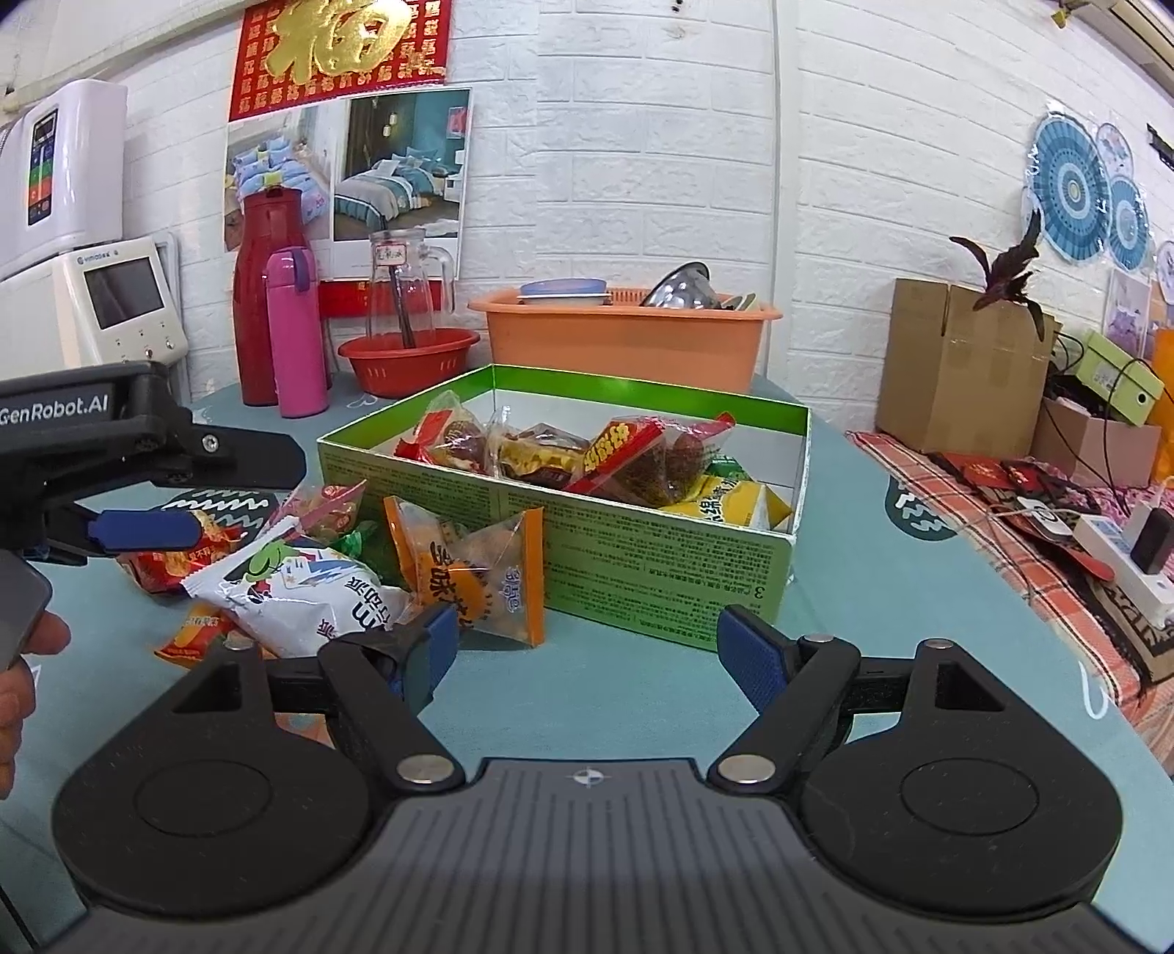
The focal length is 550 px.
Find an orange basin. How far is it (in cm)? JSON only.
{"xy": [624, 338], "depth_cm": 49.8}
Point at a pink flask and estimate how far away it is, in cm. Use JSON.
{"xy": [294, 331], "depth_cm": 52.7}
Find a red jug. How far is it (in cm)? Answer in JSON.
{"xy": [254, 330], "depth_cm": 58.6}
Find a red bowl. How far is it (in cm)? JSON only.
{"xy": [408, 353], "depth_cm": 57.9}
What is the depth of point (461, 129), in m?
0.60
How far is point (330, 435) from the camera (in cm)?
30.9
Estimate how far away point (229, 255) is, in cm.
66.0
